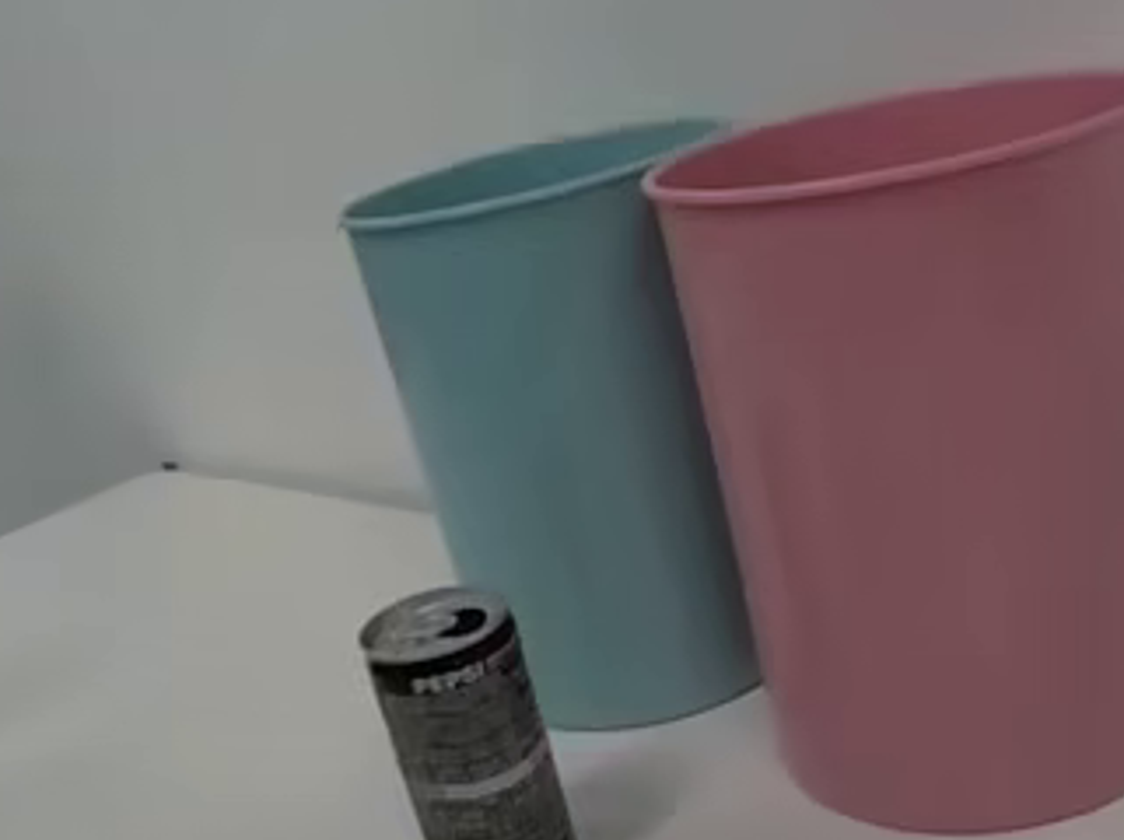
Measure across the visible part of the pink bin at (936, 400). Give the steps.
Real size ≈ 25.9 cm
Edges: (899, 99), (1008, 826)
Size in pixels = √((1008 - 899)² + (826 - 99)²) = 735 px
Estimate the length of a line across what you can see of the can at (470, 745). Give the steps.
Real size ≈ 5.0 cm
Edges: (400, 768), (540, 723)
Size in pixels = √((540 - 400)² + (768 - 723)²) = 147 px
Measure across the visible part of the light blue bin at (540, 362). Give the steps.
Real size ≈ 25.8 cm
Edges: (526, 149), (572, 725)
Size in pixels = √((572 - 526)² + (725 - 149)²) = 578 px
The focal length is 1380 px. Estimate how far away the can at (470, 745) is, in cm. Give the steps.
Distance = focal length × real size / size in pixels = 1380 × 5.0 / 147 = 46.9 cm
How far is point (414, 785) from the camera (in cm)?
47.3
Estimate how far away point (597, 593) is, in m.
0.55
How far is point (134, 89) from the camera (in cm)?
89.8
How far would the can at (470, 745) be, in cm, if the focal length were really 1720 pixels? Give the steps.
Distance = focal length × real size / size in pixels = 1720 × 5.0 / 147 = 58.5 cm
